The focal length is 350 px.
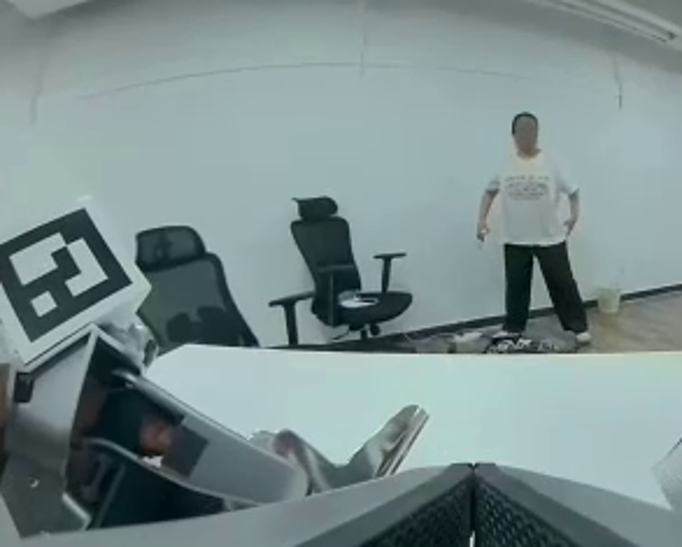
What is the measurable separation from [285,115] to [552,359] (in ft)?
8.63

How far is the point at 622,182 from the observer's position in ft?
8.80

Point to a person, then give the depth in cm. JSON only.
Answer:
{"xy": [529, 254], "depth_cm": 216.7}

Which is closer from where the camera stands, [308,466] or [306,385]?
[308,466]

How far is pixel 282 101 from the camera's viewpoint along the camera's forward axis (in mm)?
2581

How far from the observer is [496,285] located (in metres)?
2.81

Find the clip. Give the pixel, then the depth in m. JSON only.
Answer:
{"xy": [389, 438], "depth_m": 0.202}

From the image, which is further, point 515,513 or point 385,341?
point 385,341

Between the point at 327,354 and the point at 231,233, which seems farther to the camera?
the point at 231,233

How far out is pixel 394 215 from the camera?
271.0 centimetres

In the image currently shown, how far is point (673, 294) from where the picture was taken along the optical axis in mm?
2795

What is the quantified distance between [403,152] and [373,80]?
609 mm

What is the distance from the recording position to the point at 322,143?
2.63 metres

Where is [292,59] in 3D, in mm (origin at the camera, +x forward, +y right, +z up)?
(2539, -448, 1579)

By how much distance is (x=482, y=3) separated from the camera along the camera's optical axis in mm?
2467

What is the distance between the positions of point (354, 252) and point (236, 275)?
89.6 centimetres

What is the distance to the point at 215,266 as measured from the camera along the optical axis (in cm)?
185.7

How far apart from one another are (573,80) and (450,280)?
89.40 inches

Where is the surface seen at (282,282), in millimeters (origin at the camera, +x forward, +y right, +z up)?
(2755, -437, -68)
